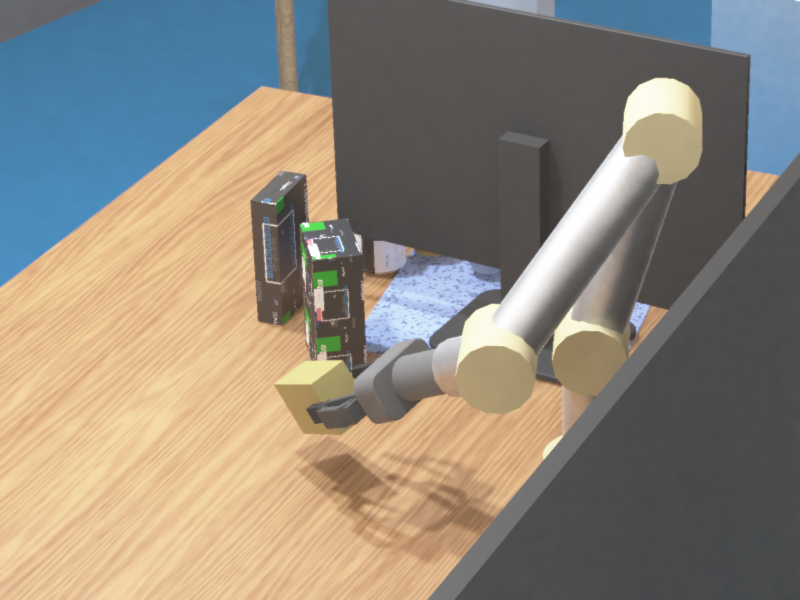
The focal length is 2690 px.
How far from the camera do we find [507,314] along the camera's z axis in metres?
2.798

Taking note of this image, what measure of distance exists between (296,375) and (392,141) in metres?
0.398

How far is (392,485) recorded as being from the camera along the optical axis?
10.007ft

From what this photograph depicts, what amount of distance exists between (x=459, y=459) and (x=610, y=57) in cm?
49.4

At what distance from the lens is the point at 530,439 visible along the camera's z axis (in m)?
3.130

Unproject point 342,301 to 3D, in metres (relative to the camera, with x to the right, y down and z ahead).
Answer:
(-0.069, 0.002, 3.215)

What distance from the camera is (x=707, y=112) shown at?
305.8cm

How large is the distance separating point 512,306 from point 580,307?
0.150 meters

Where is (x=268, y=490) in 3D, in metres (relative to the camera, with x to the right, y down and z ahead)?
(-0.149, 0.216, 3.049)

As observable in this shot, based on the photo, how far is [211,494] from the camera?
3.045 m

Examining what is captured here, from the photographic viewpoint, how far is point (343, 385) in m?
3.005

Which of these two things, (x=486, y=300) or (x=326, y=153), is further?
(x=326, y=153)

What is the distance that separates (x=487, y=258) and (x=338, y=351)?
22.5cm

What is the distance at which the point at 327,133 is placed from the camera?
12.806 ft

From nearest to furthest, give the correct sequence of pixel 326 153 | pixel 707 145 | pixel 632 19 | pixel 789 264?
pixel 789 264
pixel 707 145
pixel 326 153
pixel 632 19

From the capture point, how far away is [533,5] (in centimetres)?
482.7

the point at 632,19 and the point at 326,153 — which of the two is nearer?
the point at 326,153
